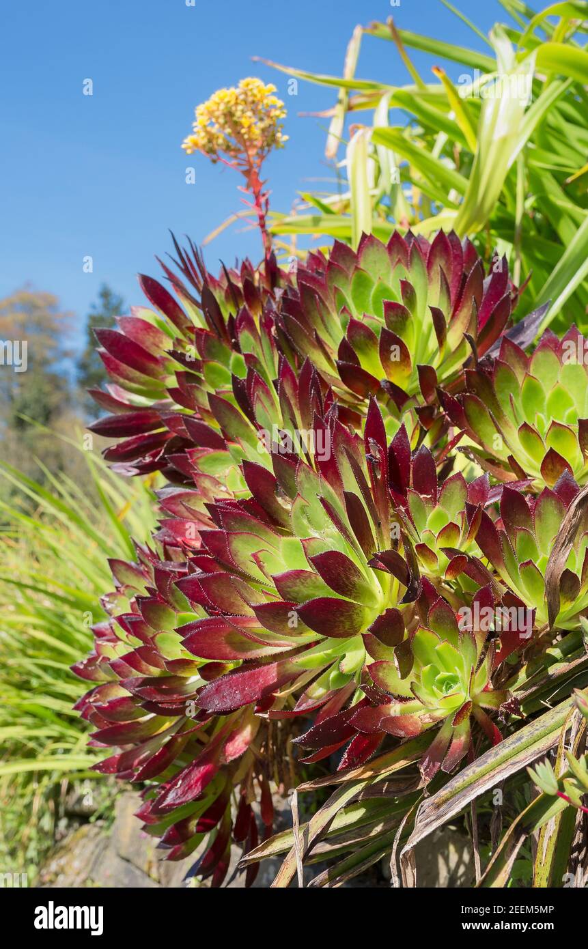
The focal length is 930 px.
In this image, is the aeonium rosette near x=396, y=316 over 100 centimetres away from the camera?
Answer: no
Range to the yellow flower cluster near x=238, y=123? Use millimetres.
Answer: It's 894 millimetres away.
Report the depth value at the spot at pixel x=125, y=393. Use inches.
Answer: The spot at pixel x=125, y=393 sits about 30.5 inches away.
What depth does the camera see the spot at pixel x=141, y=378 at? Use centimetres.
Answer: The camera is 73.9 centimetres from the spot at pixel x=141, y=378.
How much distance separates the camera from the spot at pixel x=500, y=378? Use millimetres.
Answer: 577 millimetres from the camera.
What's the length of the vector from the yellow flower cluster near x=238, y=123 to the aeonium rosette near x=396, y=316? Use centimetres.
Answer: Looks like 39.6 centimetres.
